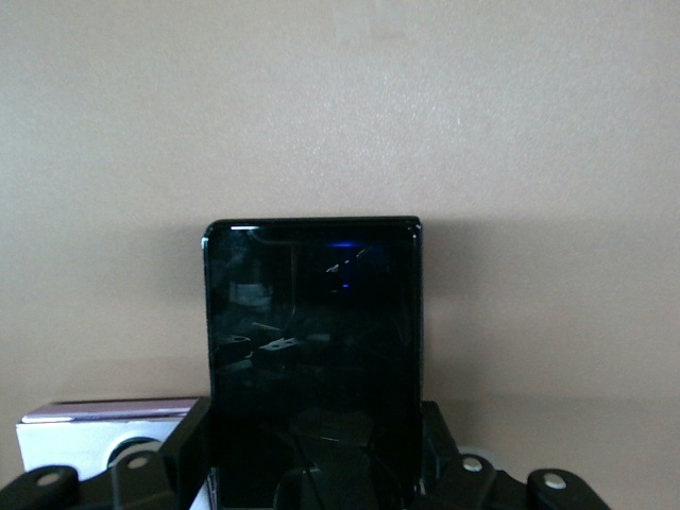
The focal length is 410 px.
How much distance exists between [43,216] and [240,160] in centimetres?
8.4

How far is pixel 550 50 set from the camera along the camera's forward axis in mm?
136

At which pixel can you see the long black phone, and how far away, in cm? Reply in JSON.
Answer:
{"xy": [313, 319], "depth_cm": 13.3}

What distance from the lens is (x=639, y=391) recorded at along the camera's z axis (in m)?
0.152

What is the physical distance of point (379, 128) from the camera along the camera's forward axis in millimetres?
145

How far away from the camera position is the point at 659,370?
0.150 m

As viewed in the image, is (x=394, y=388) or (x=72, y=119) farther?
(x=72, y=119)

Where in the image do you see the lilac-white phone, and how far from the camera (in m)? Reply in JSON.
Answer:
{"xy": [97, 425], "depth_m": 0.157}

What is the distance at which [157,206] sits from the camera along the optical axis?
0.513ft

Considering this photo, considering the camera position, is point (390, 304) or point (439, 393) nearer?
point (390, 304)

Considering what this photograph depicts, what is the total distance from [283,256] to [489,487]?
0.279ft

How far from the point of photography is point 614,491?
0.159 m

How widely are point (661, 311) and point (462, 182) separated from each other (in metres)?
0.086

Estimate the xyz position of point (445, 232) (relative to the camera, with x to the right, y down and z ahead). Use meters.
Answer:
(0.037, -0.010, 0.149)

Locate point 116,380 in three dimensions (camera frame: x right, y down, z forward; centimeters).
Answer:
(-9.5, 5.1, 17.1)

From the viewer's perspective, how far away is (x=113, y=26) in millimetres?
147

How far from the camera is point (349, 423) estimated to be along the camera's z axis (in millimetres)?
135

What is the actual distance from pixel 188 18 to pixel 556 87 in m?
0.129
